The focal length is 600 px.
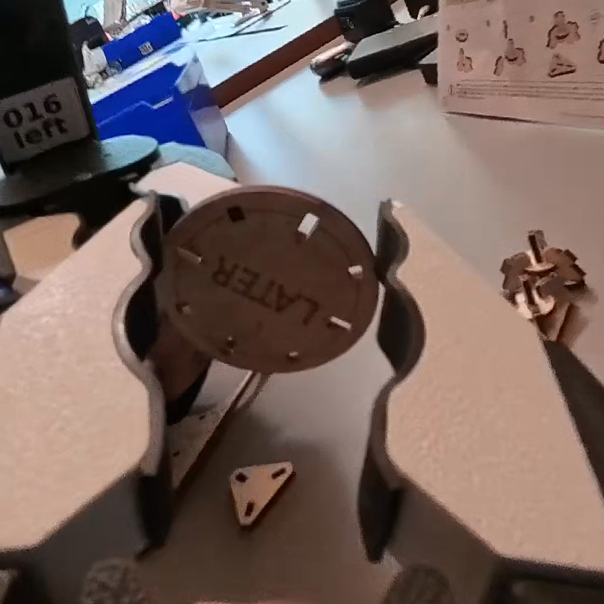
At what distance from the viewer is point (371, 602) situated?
0.190 metres

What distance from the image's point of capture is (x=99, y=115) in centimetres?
70.4

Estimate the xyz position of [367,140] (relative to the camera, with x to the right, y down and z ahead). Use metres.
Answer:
(0.052, -0.135, 0.490)

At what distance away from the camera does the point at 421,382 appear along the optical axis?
0.085 m

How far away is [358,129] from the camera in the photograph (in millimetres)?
520

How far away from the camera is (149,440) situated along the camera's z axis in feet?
0.247

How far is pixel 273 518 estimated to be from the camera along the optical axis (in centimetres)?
23.1

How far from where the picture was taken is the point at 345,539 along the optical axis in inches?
8.27

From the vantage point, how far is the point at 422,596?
61 millimetres

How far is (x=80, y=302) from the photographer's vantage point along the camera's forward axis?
96 millimetres
